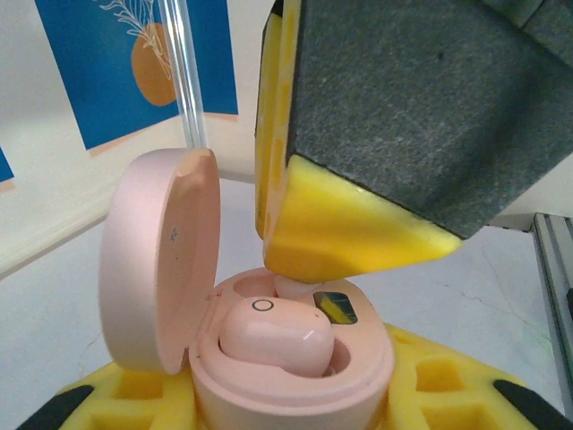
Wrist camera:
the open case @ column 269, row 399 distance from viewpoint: 5.2cm
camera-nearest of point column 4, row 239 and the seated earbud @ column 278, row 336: The seated earbud @ column 278, row 336
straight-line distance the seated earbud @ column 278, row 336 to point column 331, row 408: 1.4cm
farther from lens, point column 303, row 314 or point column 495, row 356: Point column 495, row 356
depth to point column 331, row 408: 5.2cm
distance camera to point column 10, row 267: 54.2cm
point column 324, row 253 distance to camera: 6.7cm
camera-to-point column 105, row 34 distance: 61.8cm
